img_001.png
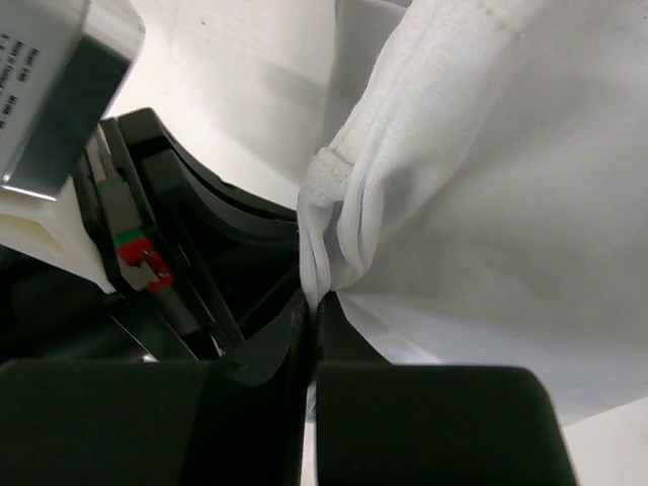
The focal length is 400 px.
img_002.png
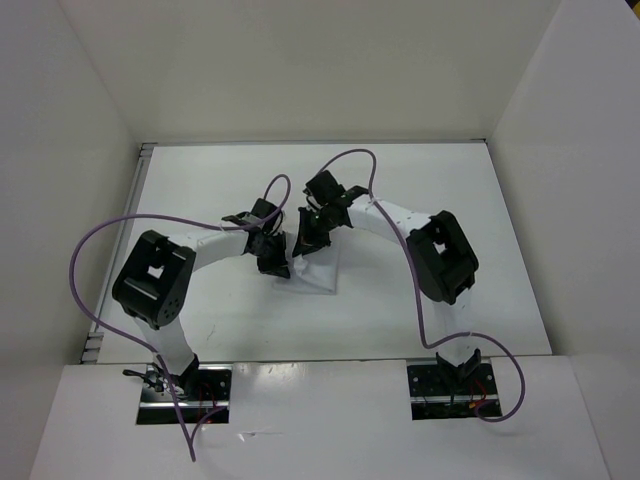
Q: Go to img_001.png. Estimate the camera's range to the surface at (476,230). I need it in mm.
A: 156 millimetres.
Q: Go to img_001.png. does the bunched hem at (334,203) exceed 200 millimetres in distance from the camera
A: No.
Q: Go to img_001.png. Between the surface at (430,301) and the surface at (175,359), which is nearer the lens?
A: The surface at (175,359).
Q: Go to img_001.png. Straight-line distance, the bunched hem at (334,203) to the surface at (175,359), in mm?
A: 79 millimetres.
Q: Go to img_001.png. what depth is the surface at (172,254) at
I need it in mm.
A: 117 millimetres.
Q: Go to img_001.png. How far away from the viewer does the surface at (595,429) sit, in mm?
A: 191 millimetres.
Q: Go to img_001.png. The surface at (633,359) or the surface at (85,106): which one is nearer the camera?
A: The surface at (85,106).
